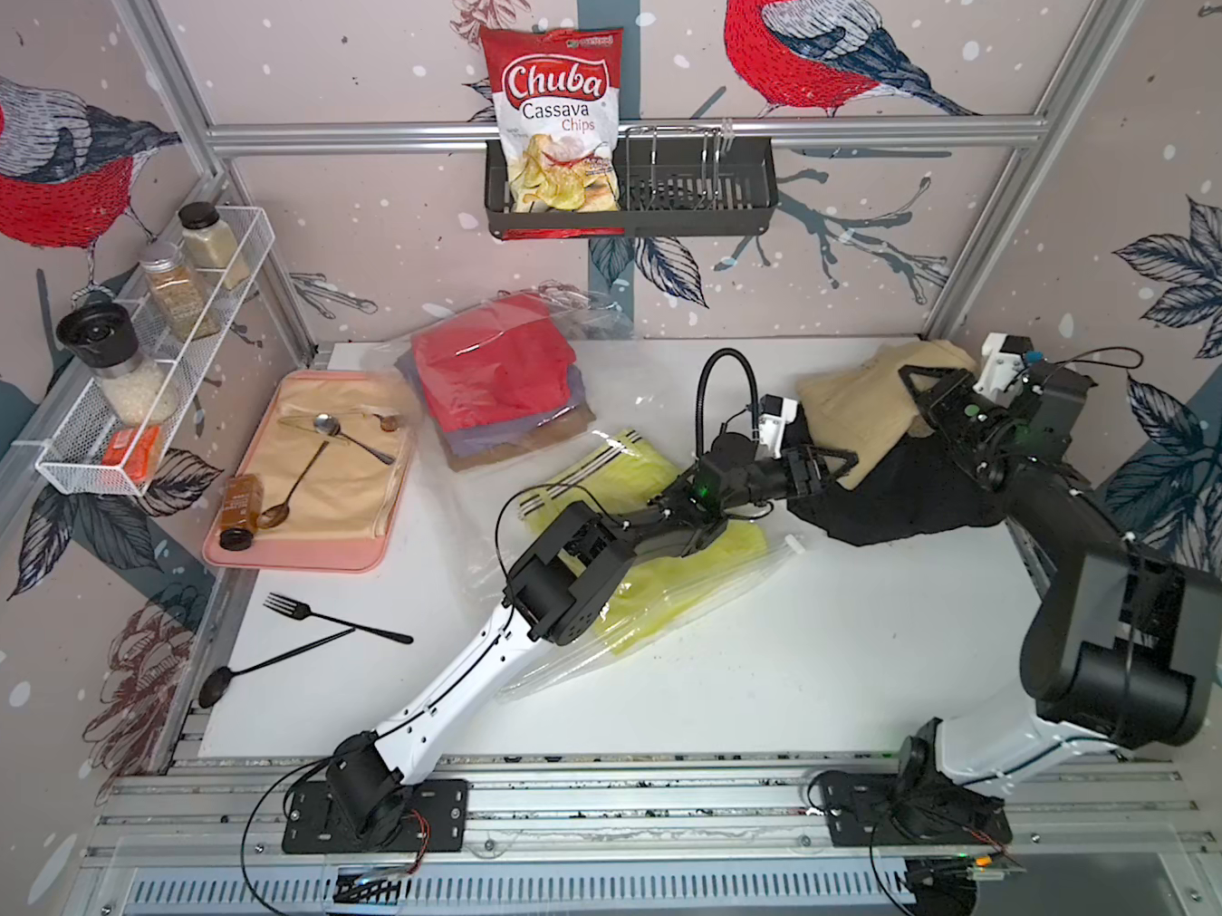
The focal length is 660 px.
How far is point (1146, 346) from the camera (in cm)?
65.7
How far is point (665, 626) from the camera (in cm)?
87.7
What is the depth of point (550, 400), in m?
1.039
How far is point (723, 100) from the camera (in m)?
0.951
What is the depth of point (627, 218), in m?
0.925
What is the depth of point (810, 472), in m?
0.874
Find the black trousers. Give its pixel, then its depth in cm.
(915, 490), 95.6 cm
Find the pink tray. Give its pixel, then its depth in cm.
(322, 486), 103.3 cm
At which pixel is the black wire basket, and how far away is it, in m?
(676, 181), 1.094 m
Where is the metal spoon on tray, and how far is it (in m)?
(332, 429), 1.095 m
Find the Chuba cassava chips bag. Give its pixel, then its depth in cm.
(558, 116), 83.8 cm
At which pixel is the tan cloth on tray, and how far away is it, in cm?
(334, 451), 107.8 cm
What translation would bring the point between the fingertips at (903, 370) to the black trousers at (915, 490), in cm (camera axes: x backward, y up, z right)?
-6.4, -17.2, 4.8
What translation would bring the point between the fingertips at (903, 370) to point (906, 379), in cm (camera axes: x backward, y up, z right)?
2.1, -1.3, -0.7
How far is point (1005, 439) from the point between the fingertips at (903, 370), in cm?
20.1
